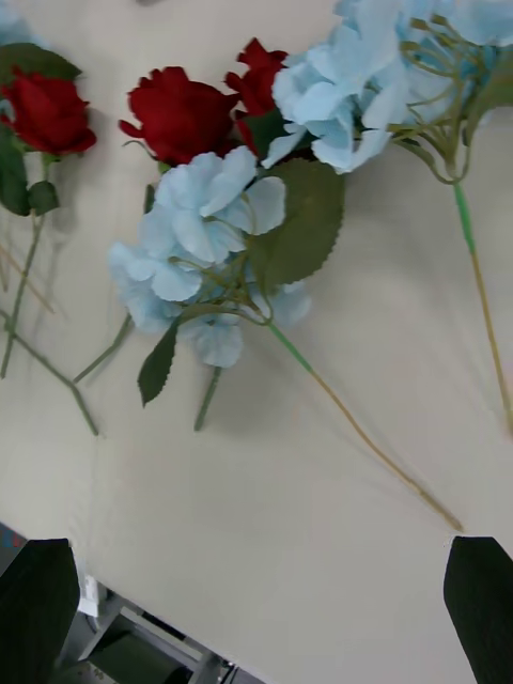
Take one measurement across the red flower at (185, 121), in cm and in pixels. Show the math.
Actual size: about 7.8 cm
Opposite edges: (129, 93), (231, 144)
Apparent size = sqrt((231 - 129)^2 + (144 - 93)^2) = 114 px
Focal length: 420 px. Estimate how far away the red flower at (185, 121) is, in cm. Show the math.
Distance from the camera = focal length * actual size / apparent size = 420 * 7.8 / 114 = 28.7 cm
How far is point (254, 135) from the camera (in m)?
0.271
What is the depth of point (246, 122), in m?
0.269
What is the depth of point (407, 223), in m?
0.293
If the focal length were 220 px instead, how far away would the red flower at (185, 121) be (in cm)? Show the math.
Distance from the camera = focal length * actual size / apparent size = 220 * 7.8 / 114 = 15.1 cm
